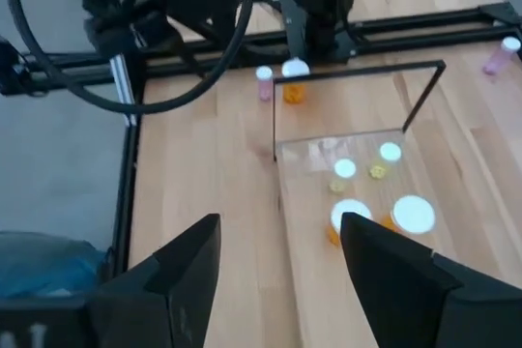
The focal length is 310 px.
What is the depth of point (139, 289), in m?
0.058
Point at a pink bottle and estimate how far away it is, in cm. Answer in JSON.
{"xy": [501, 57], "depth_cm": 53.6}
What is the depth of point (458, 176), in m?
0.484
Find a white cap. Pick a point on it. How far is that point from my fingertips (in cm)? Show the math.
Where the fingertips would meet: at (282, 226), depth ≈ 10.9 cm
White cap: at (413, 211), depth ≈ 35.4 cm
Ahead = object depth - fingertip depth = 35.4 - 10.9 = 24.5 cm
Right of the fingertips ≈ 17.3 cm
Down from the fingertips ≈ 2.5 cm
Straight-line distance = √(ahead² + right² + down²) = √(24.5² + 17.3² + 2.5²) = 30.1 cm
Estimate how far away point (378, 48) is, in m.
0.599
